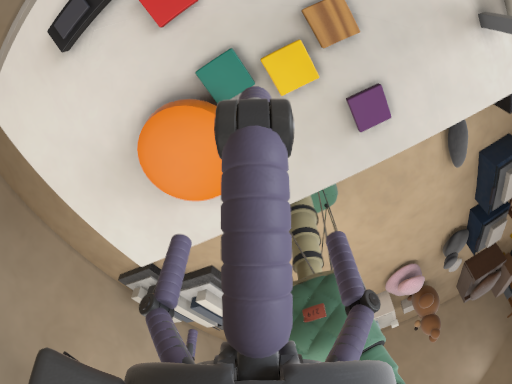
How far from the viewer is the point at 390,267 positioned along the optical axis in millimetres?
2180

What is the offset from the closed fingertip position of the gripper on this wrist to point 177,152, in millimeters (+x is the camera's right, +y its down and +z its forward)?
(-105, -59, 170)

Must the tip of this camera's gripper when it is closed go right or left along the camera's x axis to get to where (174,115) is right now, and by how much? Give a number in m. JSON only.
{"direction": "left", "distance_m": 0.101}

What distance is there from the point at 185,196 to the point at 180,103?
14.0cm

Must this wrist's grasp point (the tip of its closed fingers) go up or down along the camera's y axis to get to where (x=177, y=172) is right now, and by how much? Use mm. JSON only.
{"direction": "up", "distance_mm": 34}

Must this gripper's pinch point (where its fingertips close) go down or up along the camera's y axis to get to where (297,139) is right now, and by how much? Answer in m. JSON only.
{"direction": "up", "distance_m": 0.081}

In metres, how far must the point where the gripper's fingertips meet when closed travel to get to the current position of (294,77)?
0.205

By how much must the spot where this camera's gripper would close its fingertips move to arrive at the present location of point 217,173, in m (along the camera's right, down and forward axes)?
(-0.054, -0.032, 0.191)

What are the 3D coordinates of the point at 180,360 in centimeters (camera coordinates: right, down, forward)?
(-3.0, 6.8, 7.6)

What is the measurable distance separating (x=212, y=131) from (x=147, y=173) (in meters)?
0.122

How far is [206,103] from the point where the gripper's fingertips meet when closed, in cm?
20.2

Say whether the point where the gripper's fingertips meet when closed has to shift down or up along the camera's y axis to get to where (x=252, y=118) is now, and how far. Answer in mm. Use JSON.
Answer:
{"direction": "up", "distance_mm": 21}

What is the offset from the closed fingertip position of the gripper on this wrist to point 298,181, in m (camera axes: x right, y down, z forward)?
(0.066, -0.023, 0.242)

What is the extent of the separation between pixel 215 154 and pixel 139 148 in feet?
0.358

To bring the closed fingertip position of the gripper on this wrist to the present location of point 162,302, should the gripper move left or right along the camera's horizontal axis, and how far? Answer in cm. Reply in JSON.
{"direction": "left", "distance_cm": 5.0}

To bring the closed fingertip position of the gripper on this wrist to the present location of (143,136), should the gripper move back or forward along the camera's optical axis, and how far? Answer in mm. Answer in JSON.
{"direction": "forward", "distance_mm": 157}

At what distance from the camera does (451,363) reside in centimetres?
229.5

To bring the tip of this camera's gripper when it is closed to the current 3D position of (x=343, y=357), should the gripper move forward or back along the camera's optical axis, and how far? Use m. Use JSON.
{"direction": "back", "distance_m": 0.057}

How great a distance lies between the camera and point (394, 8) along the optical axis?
20.7 centimetres

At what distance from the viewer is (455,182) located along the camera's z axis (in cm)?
150.5
